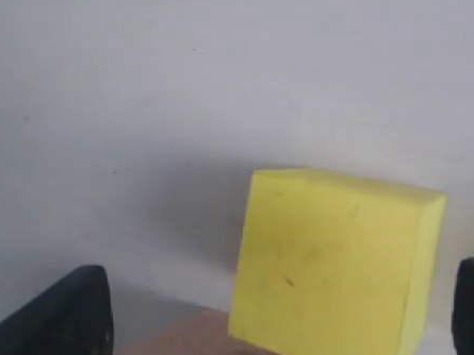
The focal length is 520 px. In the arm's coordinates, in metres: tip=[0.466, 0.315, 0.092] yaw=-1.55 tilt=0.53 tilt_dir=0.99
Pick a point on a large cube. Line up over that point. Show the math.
Large cube: pixel (338, 252)
Going straight down, the gripper lands at: (349, 251)
Error right in the image ≈ -0.004 m
Error up in the image ≈ -0.001 m
Image right, in the arm's axes = (cos(yaw), sin(yaw)) = (cos(-1.55), sin(-1.55)) = (0.021, -1.000)
Image up, in the arm's axes = (-sin(yaw), cos(yaw)) = (1.000, 0.021)
Move = error right * image right + error up * image up = -0.004 * (0.021, -1.000) + (-0.001) * (1.000, 0.021) = (-0.001, 0.004) m
Goal = tip + move = (0.466, 0.315) + (-0.001, 0.004) = (0.465, 0.319) m
Distance to move = sqrt((-0.001)^2 + 0.004^2) = 0.004 m
Lined up to begin with (within 0.02 m)? 0.004 < 0.02, so yes
